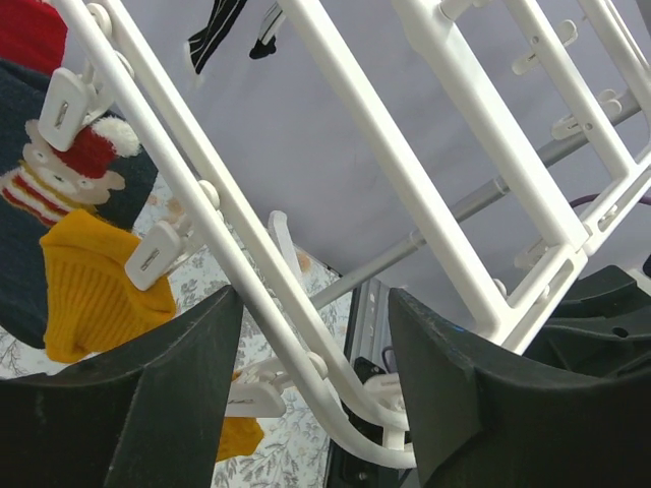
Input: What's the range from the camera to point (645, 170)?
Output: It's about 10.9 in away.
Input: does point (614, 337) sit closer to the lens than point (330, 275) does
Answer yes or no.
Output: yes
Input: In three-dimensional space, how far apart are point (495, 97) and point (645, 170)?
Output: Somewhere around 5.4 in.
Input: What's the depth of point (397, 54) in this frame?
Output: Depth: 20.1 in.
Input: Find the distance between point (495, 97) and the camera.
Output: The camera is 9.1 in from point (495, 97).
Input: Pick the farther one: point (455, 418) or point (253, 304).
Output: My answer is point (253, 304).
Input: Now find how far point (614, 337) is from point (455, 418).
Output: Looks like 9.0 in.
